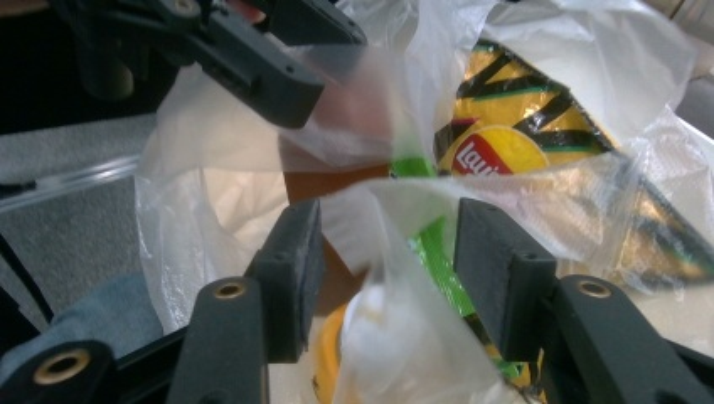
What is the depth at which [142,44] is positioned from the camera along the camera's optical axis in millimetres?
115

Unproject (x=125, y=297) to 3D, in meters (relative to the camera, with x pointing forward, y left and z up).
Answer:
(0.338, 0.214, -0.088)

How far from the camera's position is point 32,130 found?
1185 millimetres

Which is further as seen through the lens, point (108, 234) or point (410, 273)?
point (108, 234)

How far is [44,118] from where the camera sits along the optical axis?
3.823ft

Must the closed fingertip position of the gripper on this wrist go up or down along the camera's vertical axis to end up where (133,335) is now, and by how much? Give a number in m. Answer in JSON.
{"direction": "down", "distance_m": 0.109}

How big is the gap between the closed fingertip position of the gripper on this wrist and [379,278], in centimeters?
2.2

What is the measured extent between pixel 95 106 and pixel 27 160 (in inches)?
11.64

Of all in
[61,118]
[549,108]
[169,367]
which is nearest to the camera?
[169,367]

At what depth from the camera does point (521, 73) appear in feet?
0.622

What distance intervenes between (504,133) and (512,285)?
0.133 meters

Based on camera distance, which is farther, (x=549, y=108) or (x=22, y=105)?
(x=22, y=105)

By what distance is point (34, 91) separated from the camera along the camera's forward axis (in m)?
1.084

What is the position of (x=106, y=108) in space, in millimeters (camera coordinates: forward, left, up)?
(1201, 824, 310)

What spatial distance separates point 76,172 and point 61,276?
38.5cm

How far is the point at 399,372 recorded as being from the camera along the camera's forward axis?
10.2 centimetres

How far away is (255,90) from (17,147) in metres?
1.603

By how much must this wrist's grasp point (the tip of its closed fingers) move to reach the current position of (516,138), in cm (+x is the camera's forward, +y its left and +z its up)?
(7.1, -7.1, 3.8)

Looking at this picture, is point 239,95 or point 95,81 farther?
point 95,81

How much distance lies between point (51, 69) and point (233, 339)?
4.494 ft

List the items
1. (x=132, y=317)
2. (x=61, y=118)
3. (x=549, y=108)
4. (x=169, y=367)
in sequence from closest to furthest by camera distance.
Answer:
(x=169, y=367) < (x=549, y=108) < (x=132, y=317) < (x=61, y=118)

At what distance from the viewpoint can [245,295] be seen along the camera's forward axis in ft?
0.215

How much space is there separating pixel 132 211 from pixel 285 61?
123.2cm

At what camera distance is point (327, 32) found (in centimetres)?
14.4

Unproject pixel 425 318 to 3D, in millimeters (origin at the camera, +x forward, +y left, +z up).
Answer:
(109, -20, -35)

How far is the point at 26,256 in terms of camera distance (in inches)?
39.69

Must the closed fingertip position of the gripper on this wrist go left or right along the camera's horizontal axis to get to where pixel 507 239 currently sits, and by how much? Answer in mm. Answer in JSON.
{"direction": "right", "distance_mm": 24}
